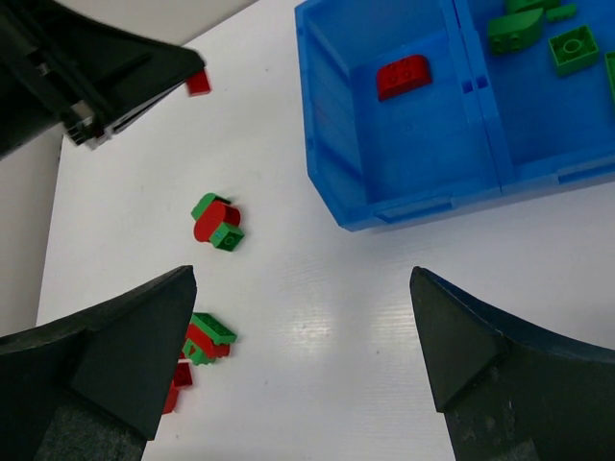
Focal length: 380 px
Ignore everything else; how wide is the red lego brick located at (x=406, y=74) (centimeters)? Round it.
4 centimeters
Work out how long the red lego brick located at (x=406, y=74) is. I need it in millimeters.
60 millimeters
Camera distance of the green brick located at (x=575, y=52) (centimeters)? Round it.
34 centimeters
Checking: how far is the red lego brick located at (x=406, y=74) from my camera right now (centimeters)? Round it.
42 centimeters
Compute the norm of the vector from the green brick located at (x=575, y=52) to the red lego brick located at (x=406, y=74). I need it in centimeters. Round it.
16 centimeters
